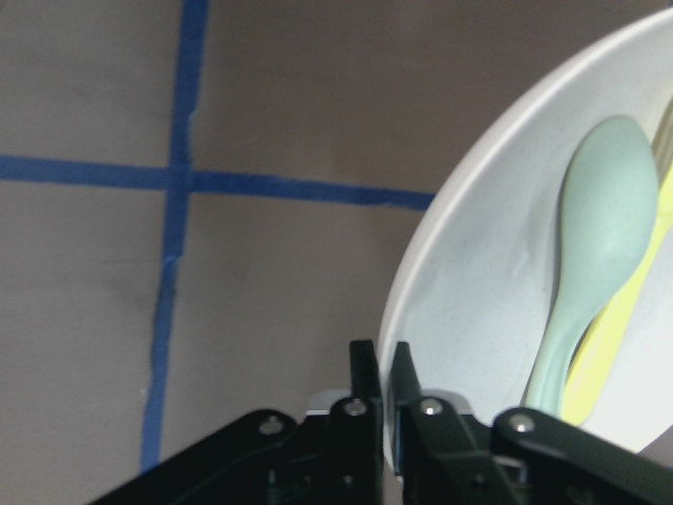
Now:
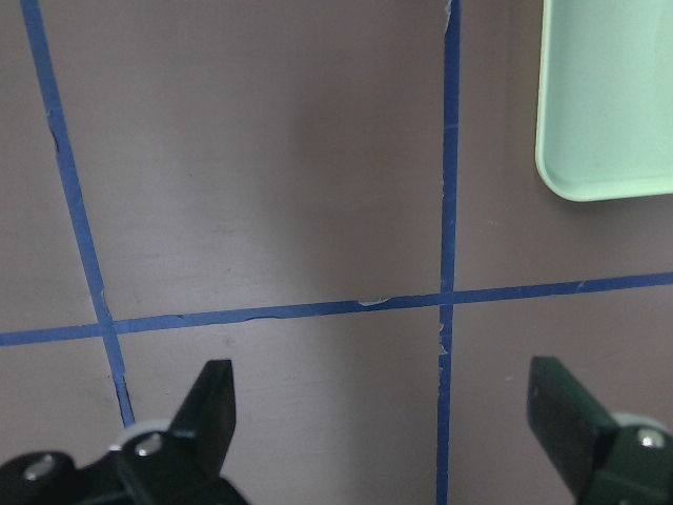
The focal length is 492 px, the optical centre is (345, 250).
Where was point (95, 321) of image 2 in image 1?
[159, 165]
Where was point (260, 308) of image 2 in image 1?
[392, 192]
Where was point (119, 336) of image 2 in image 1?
[189, 196]
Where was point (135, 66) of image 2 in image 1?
out of view
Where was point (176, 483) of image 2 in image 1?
on the gripper
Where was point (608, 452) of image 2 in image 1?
on the gripper
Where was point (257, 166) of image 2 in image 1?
out of view
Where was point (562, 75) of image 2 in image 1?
out of view
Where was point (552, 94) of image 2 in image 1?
out of view
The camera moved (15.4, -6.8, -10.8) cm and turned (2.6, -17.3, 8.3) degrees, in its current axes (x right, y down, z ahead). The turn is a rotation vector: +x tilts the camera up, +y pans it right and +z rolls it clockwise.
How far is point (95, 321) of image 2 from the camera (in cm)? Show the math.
In image 1: (159, 165)
Lens distortion: small
Corrected for the turn = (159, 165) rotated by (-2.6, 17.3, -8.3) degrees = (308, 208)
Disparity in x = 308 − 95 = 213 px
Pixels from centre = 308 − 345 = -37 px
Depth = (focal length × move right − pixels from centre × move ahead) / disparity = (492 × 15.4 − (-37) × (-10.8)) / 213 = (7576.8 − 399.6) / 213 = 7177.2 / 213 = 33.7 cm
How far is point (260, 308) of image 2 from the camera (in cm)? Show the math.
In image 1: (392, 192)
Lens distortion: small
Corrected for the turn = (392, 192) rotated by (-2.6, 17.3, -8.3) degrees = (542, 193)
Disparity in x = 542 − 260 = 282 px
Pixels from centre = 542 − 345 = 197 px
Depth = (focal length × move right − pixels from centre × move ahead) / disparity = (492 × 15.4 − 197 × (-10.8)) / 282 = (7576.8 − (-2127.6)) / 282 = 9704.4 / 282 = 34.4 cm
